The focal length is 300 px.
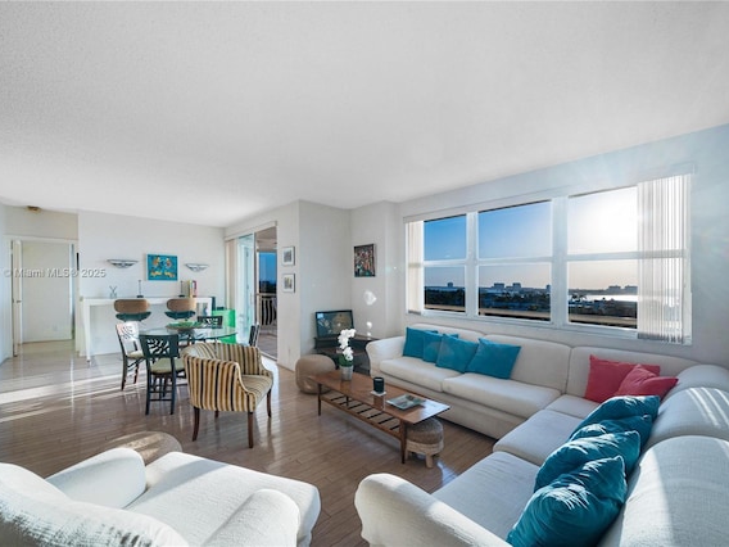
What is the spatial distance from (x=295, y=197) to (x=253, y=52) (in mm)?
2957

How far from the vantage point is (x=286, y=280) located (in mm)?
4986

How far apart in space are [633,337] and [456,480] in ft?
8.08

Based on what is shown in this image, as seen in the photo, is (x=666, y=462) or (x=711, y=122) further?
(x=711, y=122)

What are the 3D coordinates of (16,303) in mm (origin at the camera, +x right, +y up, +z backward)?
(-6909, -593, -5609)

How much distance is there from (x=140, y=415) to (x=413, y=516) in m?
3.44

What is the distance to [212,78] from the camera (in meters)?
1.82

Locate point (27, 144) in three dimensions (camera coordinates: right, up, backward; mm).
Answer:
(-3155, 1207, -2653)

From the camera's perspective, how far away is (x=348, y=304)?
537 centimetres

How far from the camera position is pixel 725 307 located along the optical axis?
2536 mm

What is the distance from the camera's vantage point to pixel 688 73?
1913 millimetres

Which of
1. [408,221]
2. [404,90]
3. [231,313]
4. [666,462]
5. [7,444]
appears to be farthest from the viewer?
[231,313]

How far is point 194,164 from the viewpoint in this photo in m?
3.22

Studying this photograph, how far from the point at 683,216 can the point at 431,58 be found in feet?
8.66

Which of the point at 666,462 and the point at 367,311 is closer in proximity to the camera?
the point at 666,462

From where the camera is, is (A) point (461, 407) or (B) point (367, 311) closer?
(A) point (461, 407)

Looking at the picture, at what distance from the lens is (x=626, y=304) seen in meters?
3.05

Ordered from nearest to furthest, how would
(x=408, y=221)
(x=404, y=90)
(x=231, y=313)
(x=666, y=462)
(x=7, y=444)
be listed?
(x=666, y=462) → (x=404, y=90) → (x=7, y=444) → (x=408, y=221) → (x=231, y=313)

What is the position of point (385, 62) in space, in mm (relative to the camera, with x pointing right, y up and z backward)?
(115, 1219, -1735)

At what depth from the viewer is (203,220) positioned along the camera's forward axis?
20.4 feet

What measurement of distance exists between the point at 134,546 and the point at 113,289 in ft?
21.8

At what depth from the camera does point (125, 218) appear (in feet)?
18.9

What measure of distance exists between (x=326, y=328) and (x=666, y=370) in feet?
12.7
